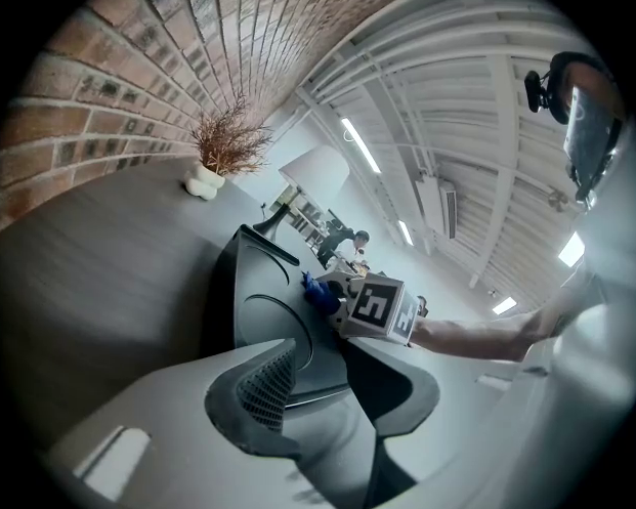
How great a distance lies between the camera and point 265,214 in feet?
2.561

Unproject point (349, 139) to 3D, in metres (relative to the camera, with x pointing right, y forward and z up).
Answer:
(0.633, 2.669, 2.303)

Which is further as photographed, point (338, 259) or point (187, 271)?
point (338, 259)

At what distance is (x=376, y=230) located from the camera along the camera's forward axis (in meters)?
4.403

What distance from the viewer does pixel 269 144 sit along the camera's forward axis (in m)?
2.746

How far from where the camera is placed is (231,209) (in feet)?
1.583

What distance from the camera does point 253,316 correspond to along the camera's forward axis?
0.128m

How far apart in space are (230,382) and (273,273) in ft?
0.555

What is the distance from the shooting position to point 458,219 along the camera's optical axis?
2365 millimetres

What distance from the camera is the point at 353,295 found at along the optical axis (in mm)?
227

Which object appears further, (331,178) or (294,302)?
(331,178)

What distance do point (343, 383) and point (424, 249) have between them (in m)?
4.783

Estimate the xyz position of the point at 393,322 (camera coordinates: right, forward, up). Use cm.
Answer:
(8.0, 14.6, -7.1)

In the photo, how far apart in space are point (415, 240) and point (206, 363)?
4961 mm

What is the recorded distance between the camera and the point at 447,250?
3435mm

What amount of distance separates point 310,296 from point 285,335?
0.363 ft

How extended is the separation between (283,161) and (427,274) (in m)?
4.514

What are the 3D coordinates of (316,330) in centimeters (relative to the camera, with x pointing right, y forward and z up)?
(-0.1, 19.1, -10.0)

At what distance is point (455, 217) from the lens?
2253 millimetres

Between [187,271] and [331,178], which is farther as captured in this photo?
[331,178]

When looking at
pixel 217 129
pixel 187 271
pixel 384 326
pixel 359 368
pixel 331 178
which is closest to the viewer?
pixel 359 368

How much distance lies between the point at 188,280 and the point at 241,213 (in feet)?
1.334

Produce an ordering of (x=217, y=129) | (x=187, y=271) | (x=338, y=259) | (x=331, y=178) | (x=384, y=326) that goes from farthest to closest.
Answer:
(x=338, y=259), (x=331, y=178), (x=217, y=129), (x=187, y=271), (x=384, y=326)
